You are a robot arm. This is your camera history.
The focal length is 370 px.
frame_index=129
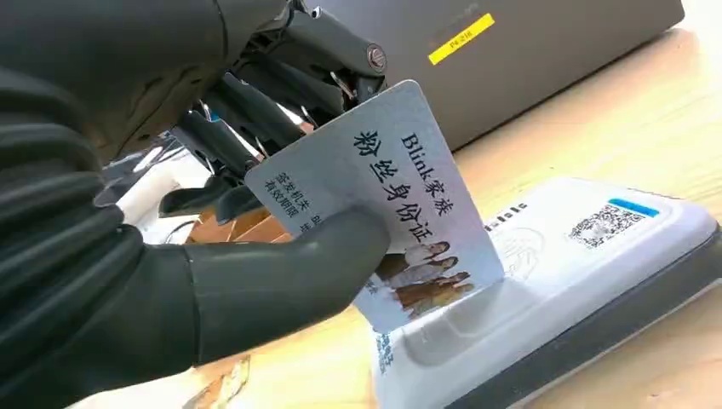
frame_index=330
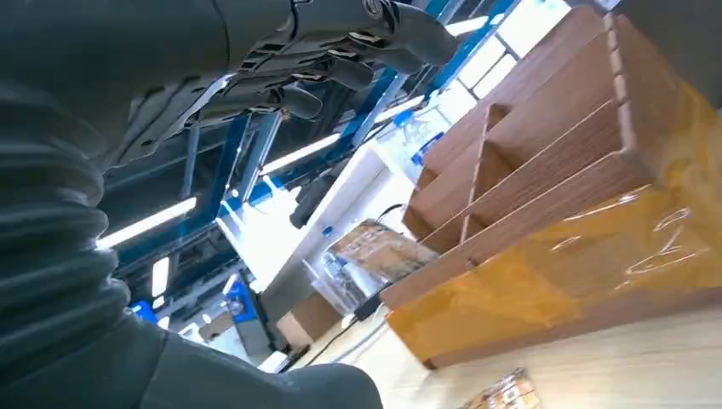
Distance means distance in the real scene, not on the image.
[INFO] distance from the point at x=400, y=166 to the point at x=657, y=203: 0.462 m
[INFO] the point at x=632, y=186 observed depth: 0.148 m
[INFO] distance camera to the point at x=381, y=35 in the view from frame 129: 0.408 m
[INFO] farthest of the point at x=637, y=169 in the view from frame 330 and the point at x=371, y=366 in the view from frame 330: the point at x=371, y=366 in the view from frame 330
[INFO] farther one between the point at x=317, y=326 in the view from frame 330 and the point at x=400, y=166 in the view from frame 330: the point at x=317, y=326 in the view from frame 330
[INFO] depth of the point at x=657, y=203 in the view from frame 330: 0.144 m
